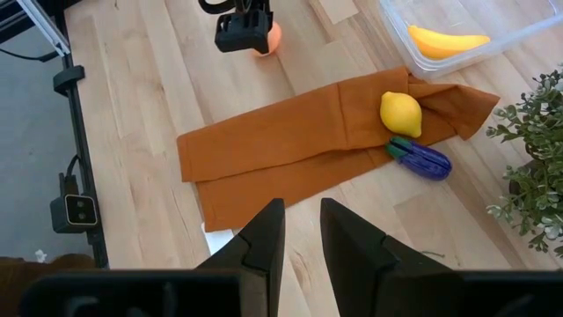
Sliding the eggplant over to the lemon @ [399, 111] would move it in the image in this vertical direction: up.
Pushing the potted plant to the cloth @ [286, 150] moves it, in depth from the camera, farther
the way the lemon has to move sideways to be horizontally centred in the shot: left.
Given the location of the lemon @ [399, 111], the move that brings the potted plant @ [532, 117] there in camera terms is 2.3 inches to the left, 0.9 inches up and 4.3 inches forward.
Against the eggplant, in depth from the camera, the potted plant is closer.
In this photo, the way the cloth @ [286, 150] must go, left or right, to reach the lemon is right.
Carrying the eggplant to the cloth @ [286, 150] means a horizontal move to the left in the frame.
